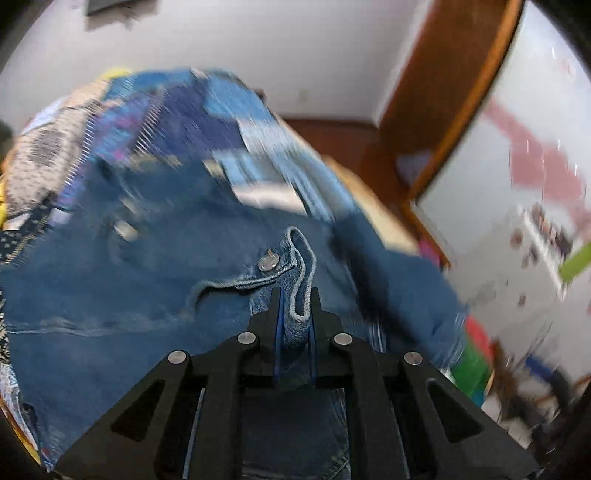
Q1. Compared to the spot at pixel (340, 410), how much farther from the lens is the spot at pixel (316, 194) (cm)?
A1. 17.6 centimeters

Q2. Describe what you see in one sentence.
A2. A black gripper is holding a fold of a blue denim garment that lies on a patchwork-patterned cover, with a white wall behind it and a brown wooden edge at the upper right.

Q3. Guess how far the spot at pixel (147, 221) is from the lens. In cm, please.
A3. 19.7 centimeters

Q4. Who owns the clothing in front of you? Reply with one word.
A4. Unknown

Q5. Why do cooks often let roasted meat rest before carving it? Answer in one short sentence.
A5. Resting helps the meat keep more of its juices when it is cut.

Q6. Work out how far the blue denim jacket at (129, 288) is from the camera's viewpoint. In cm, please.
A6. 16.5 centimeters

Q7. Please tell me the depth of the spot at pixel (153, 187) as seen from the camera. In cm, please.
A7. 21.6 centimeters

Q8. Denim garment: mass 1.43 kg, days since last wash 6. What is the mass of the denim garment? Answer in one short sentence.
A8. The denim garment has a mass of 1.43 kg.

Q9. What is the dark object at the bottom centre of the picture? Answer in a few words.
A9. Your black gripper

